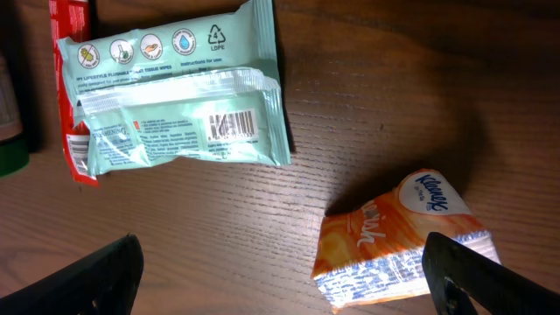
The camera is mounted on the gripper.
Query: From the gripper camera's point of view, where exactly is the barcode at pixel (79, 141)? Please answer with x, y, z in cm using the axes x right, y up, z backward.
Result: [-13.2, 1.0, -18.7]
